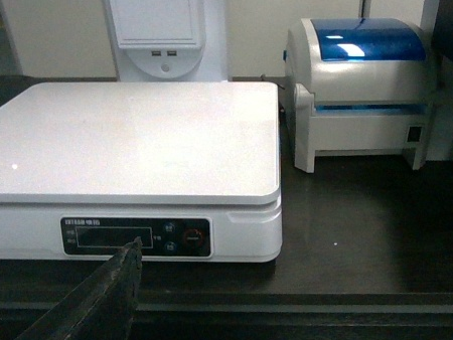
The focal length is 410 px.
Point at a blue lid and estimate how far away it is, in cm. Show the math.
Pixel: (332, 31)
Endpoints: (319, 40), (419, 38)
Apparent size = √((419 − 319)² + (40 − 38)²) = 100 px
Real size ≈ 12.0 cm
Depth = focal length × real size / apparent size = 410 × 12.0 / 100 = 49.2 cm
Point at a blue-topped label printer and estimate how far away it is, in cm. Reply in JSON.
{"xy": [361, 76], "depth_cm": 47.8}
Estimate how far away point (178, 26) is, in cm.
58.7
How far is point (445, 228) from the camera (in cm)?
44.5
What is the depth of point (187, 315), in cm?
37.7
